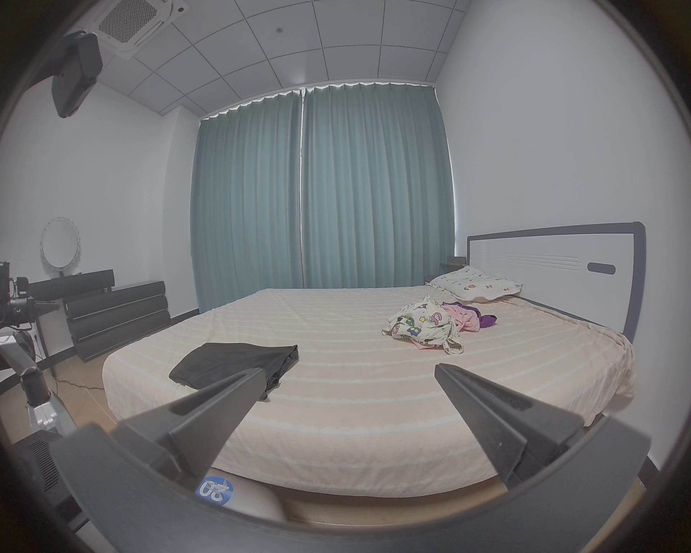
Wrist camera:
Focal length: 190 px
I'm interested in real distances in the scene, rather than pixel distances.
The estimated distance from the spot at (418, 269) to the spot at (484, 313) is 1.18m.
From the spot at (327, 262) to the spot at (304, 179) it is 0.95m.
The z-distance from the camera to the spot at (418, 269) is 1.96m.
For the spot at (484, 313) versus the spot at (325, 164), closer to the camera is the spot at (484, 313).
